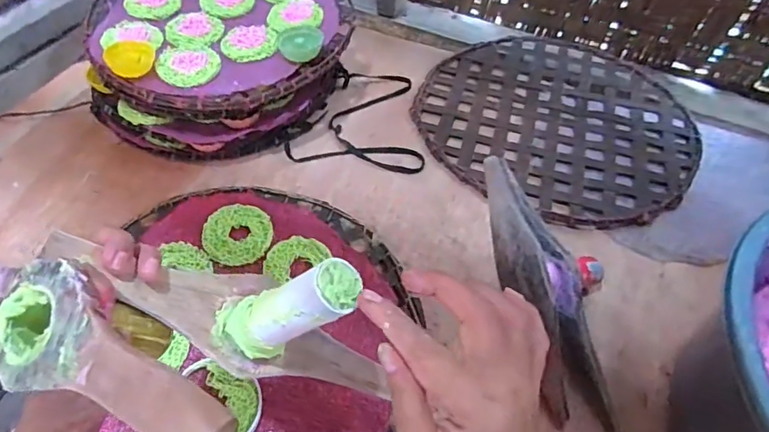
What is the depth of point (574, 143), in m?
0.730
